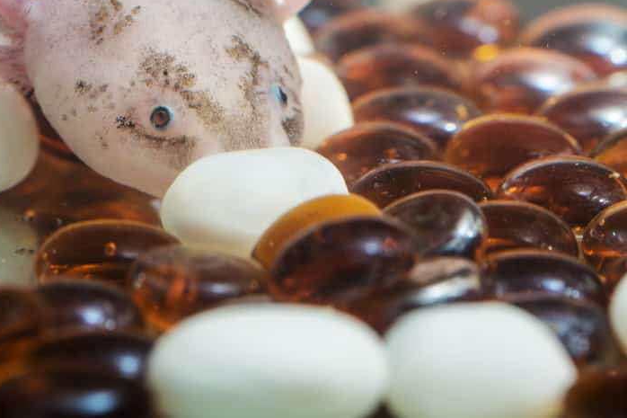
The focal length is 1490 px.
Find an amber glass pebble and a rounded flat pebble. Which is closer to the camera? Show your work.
Amber glass pebble: at (343, 260), depth ≈ 17.4 cm
Rounded flat pebble: at (242, 194), depth ≈ 20.2 cm
Depths: 17.4 < 20.2
Closer: amber glass pebble
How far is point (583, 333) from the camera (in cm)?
17.7
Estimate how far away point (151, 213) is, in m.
0.233
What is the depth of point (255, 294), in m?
0.180
